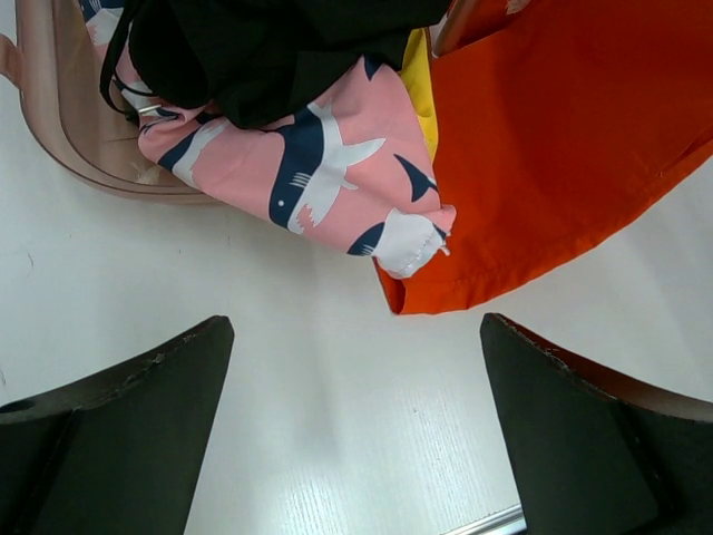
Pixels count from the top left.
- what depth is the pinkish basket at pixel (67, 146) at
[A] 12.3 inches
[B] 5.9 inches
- A
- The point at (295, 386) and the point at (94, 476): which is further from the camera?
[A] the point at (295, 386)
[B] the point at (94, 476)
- A
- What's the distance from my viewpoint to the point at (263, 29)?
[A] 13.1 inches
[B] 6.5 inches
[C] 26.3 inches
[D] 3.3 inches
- A
